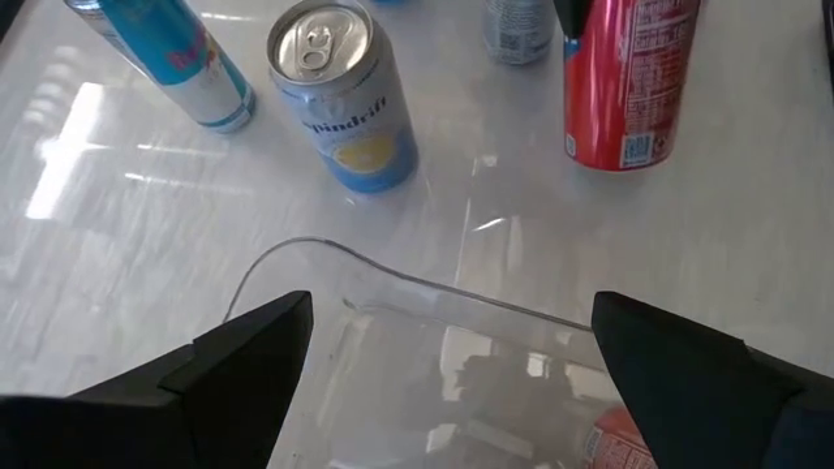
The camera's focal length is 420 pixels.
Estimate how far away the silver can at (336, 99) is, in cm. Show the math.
Real size ~ 5.8 cm
Edge pixels: (299, 119), (395, 68)
Size in pixels = sqrt((395 - 299)**2 + (119 - 68)**2) = 109 px
Distance = focal length * real size / size in pixels = 420 * 5.8 / 109 = 22.3 cm
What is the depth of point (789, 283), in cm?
26.2
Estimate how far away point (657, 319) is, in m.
0.086
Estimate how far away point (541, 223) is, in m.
0.293
